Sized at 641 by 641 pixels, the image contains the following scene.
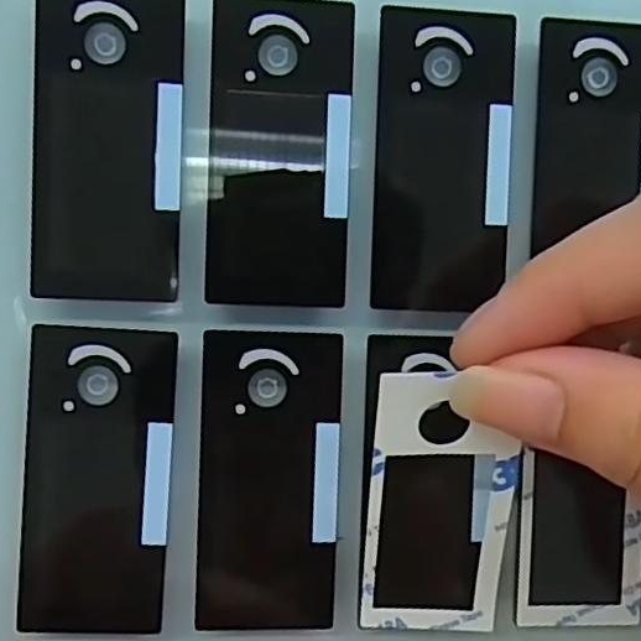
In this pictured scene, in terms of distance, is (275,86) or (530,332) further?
(275,86)

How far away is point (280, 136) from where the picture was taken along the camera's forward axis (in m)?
0.147

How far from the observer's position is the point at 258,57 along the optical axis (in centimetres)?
14.6

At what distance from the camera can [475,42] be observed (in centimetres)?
15.0

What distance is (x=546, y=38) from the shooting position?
15.2 centimetres

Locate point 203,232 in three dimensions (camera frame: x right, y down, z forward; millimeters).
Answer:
(-23, -17, 146)

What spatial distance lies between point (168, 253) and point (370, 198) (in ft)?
0.135

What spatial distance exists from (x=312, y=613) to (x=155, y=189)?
0.295 feet

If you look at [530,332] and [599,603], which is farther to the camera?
[599,603]

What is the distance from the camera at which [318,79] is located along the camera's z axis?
0.483 ft

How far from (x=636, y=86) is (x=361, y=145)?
5.9cm

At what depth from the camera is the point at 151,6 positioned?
0.143 m

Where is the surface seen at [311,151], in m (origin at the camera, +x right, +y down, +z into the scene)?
(-0.002, -0.033, 0.148)

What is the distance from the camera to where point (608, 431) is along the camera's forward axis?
0.114 meters

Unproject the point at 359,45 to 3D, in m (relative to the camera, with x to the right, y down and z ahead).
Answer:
(0.008, -0.054, 0.148)

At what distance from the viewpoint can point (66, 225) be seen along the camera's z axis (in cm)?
14.3

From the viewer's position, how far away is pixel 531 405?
0.398 ft

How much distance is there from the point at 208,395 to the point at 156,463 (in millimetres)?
17
